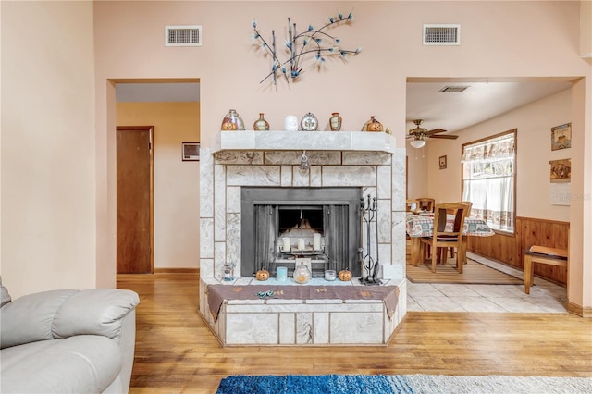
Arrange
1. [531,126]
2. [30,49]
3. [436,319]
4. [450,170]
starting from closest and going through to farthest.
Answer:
[30,49] → [436,319] → [531,126] → [450,170]

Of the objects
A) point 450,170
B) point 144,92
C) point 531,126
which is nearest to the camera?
point 144,92

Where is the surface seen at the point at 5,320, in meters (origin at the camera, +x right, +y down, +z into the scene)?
(-1.26, 0.54, 1.30)

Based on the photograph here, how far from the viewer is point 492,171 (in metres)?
5.31

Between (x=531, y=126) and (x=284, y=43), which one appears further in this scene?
(x=531, y=126)

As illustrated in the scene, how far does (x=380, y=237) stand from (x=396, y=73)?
1455 mm

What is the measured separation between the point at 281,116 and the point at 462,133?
16.8ft

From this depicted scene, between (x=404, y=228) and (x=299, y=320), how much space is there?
126 cm

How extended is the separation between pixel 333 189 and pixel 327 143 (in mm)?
463

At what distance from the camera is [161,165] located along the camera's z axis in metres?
4.04

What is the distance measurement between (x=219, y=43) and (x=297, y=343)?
2571 mm

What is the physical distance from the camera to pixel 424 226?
436 centimetres

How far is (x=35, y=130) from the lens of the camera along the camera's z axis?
6.73 ft

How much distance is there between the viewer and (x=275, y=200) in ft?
8.81

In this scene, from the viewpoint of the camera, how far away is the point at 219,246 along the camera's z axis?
267 centimetres

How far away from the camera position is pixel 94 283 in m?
2.68

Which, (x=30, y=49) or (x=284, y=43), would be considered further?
(x=284, y=43)

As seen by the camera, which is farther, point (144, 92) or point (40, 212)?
point (144, 92)

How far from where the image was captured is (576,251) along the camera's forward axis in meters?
2.76

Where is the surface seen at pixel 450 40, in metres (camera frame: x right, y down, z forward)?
(1.37, -1.39, 2.66)

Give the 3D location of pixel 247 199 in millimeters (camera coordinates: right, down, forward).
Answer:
(-434, 21, 2684)

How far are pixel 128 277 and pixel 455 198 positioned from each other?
6.24 m

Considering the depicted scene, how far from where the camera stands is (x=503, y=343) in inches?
87.1
